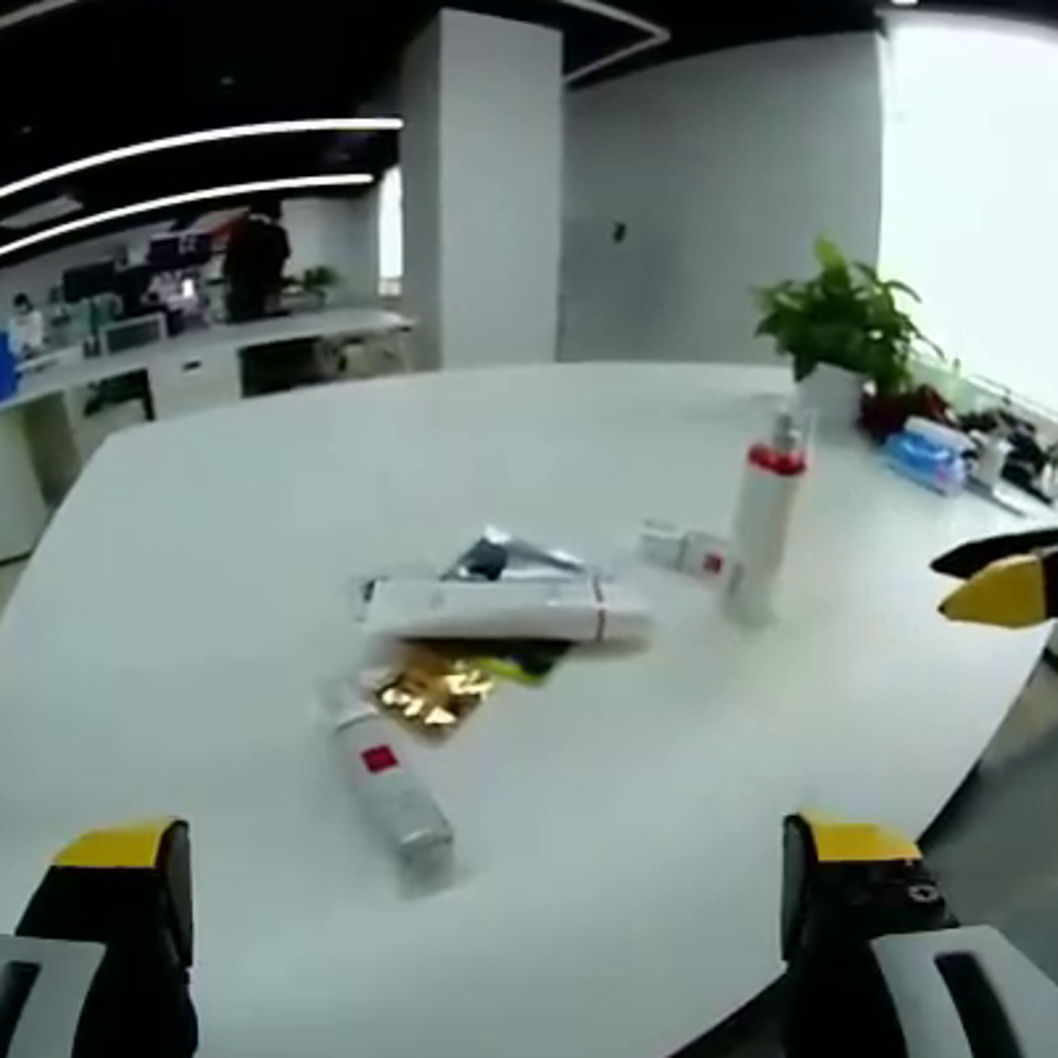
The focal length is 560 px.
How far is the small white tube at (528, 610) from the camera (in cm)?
37.9
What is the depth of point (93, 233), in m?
3.717
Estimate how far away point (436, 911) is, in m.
0.214
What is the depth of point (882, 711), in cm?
29.8
